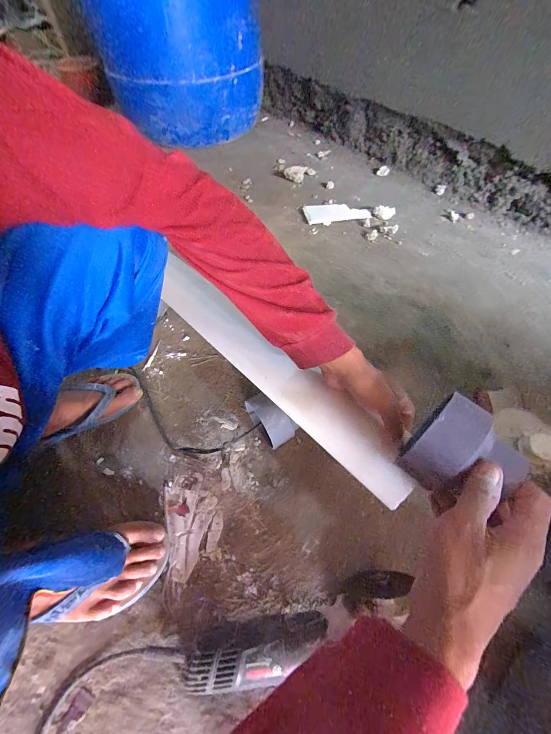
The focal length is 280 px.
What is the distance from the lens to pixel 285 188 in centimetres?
114.8

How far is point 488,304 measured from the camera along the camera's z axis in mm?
753

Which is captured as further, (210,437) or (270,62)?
(270,62)

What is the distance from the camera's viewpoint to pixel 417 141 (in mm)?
1082

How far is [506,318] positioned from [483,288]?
118 millimetres

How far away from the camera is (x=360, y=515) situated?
0.45 meters

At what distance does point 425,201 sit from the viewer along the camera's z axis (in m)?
1.07

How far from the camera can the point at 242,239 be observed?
0.868ft

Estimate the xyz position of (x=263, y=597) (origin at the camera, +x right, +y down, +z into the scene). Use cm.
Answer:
(-1.9, 32.8, 40.0)

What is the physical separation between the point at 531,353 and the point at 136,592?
884mm

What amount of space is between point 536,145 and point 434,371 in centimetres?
84.6

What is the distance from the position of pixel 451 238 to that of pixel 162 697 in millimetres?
1202

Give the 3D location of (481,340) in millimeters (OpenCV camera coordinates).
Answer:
(487, -62, 670)

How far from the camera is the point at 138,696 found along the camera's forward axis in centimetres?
32.3

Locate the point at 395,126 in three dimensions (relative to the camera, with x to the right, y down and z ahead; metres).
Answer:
(0.471, -0.952, 1.113)

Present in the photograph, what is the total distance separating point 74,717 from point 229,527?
24.6 cm

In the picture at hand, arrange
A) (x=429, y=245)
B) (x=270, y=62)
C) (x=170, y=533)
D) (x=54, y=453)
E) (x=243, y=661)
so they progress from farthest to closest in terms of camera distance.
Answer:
(x=270, y=62) > (x=429, y=245) > (x=54, y=453) > (x=170, y=533) > (x=243, y=661)

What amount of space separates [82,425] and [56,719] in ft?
1.19

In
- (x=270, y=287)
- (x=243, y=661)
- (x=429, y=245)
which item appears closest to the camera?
(x=270, y=287)

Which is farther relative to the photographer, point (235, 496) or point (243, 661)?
point (235, 496)

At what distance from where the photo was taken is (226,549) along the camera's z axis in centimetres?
43.2

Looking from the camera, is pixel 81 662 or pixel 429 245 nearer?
pixel 81 662

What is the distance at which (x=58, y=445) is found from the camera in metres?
0.49
